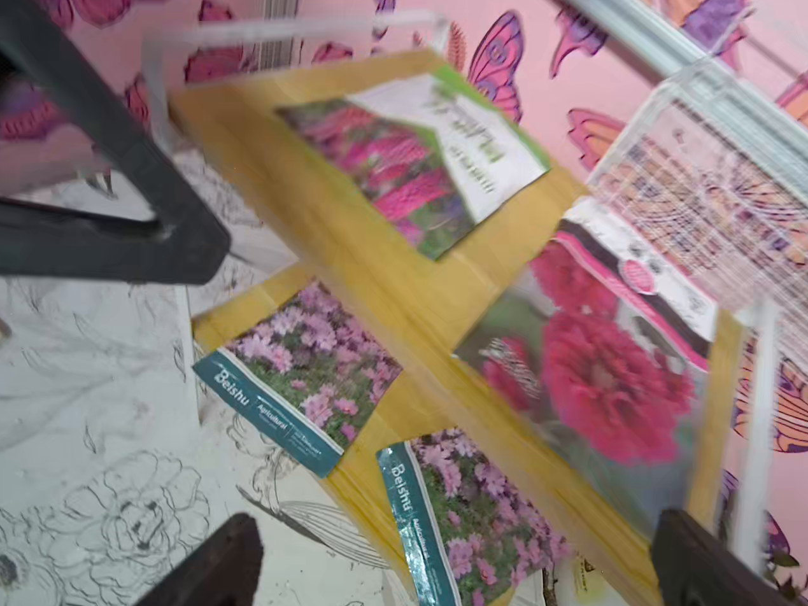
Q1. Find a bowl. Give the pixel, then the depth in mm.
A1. not in the image

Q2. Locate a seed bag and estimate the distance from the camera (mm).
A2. (475, 487), 320 mm

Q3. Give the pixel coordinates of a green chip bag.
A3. not in the image

